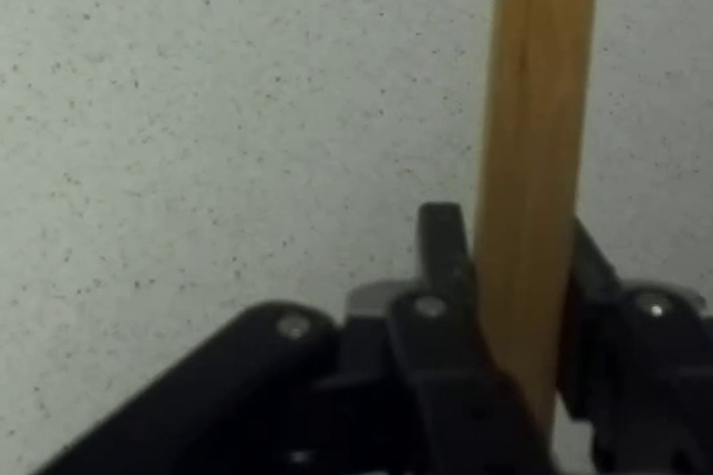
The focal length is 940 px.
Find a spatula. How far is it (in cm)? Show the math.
Position in the image: (543, 65)
Endpoints: (484, 128), (582, 137)
Size in the image = sqrt((582 - 484)^2 + (137 - 128)^2) = 98 px
Physical size: about 1.4 cm
Distance = focal length * physical size / size in the image = 940 * 1.4 / 98 = 13.4 cm
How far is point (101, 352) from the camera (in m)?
0.29
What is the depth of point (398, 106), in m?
0.36
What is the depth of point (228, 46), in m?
0.34
